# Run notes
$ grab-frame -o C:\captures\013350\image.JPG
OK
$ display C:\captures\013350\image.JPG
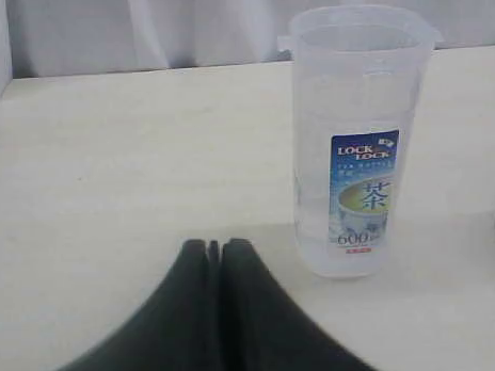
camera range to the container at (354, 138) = 299 mm
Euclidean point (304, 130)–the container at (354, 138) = 30 mm
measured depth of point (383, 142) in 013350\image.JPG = 302 mm
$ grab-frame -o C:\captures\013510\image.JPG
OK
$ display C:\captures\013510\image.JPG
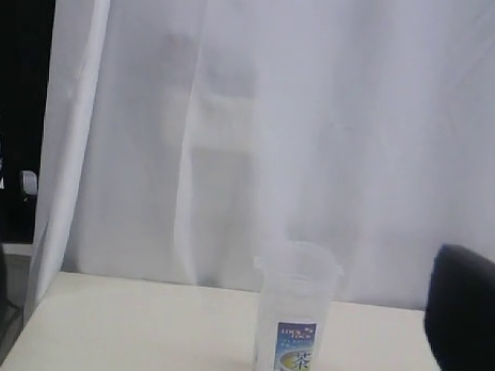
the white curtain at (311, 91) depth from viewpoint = 651 mm
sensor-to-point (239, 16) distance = 609 mm
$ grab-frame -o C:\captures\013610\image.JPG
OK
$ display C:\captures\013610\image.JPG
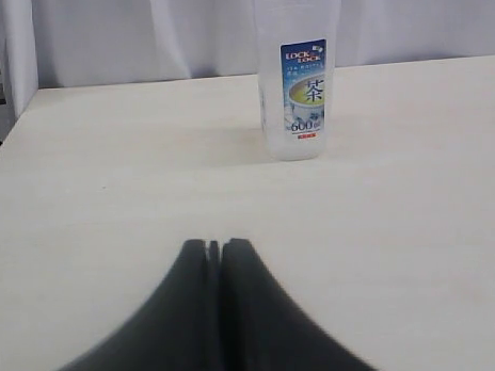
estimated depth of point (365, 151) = 510 mm
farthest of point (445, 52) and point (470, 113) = Point (445, 52)
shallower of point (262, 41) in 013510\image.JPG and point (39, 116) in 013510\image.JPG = Point (262, 41) in 013510\image.JPG
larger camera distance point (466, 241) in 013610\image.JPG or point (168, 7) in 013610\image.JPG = Point (168, 7) in 013610\image.JPG
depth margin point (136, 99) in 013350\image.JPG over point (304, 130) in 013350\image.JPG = 290 mm
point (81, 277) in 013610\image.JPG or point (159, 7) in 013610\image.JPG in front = Point (81, 277) in 013610\image.JPG
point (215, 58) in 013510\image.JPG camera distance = 625 mm
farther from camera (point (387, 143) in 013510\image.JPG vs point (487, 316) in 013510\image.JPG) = Point (387, 143) in 013510\image.JPG
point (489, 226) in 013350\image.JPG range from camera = 408 mm
